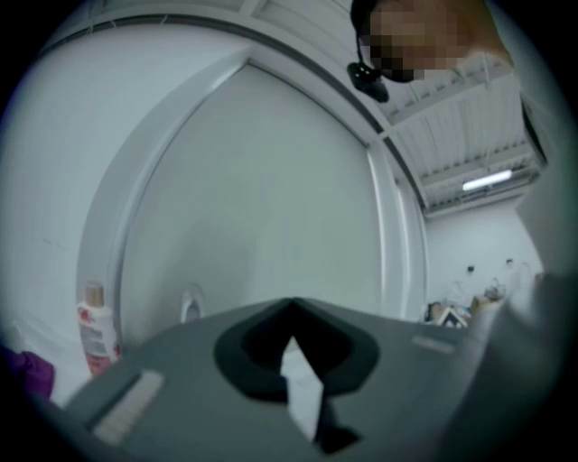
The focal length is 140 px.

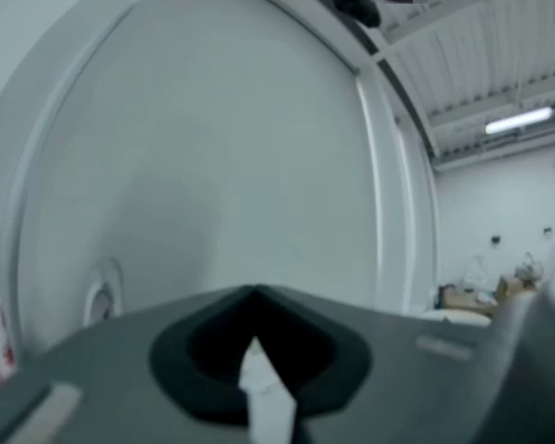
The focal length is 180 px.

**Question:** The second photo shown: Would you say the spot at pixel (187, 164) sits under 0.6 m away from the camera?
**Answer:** yes

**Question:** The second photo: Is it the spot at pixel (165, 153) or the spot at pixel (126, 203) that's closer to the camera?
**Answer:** spot at pixel (126, 203)

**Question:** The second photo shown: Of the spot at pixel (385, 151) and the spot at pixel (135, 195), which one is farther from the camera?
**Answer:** spot at pixel (385, 151)

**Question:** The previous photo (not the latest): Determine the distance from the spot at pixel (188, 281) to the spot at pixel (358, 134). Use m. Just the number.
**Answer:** 1.877

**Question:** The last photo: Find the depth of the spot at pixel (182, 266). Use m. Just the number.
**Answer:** 0.362

